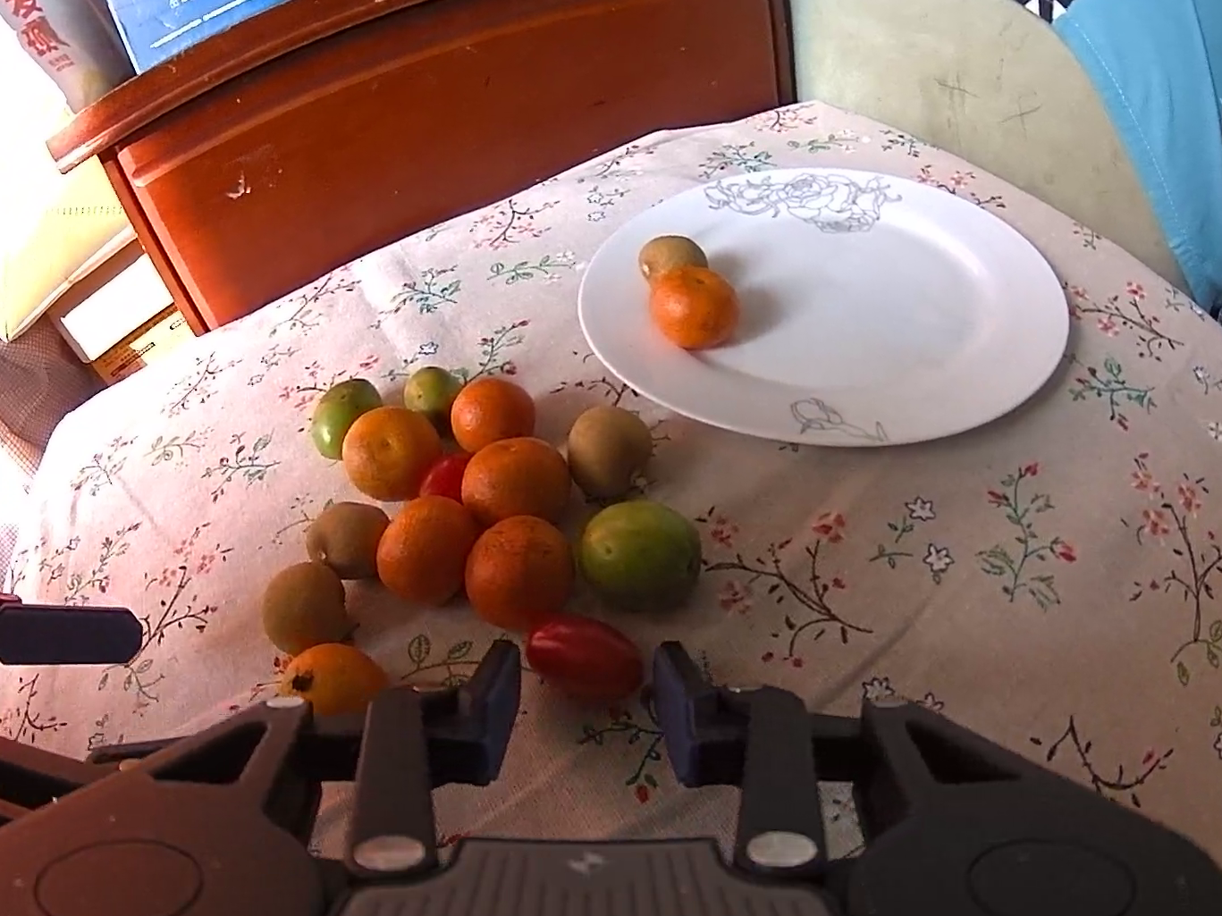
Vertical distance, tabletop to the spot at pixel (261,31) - 16.0 cm
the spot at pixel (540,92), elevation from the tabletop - 6.1 cm
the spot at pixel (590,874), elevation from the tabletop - 9.6 cm
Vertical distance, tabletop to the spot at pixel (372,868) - 9.9 cm
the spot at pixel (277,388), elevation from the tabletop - 0.0 cm
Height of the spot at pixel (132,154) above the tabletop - 12.8 cm
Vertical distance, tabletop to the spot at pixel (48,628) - 6.2 cm
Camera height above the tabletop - 15.8 cm
